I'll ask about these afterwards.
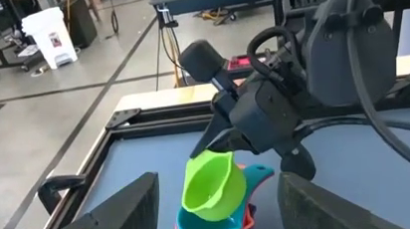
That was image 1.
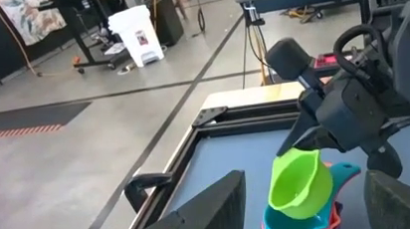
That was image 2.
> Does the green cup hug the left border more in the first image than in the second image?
yes
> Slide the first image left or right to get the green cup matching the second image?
right
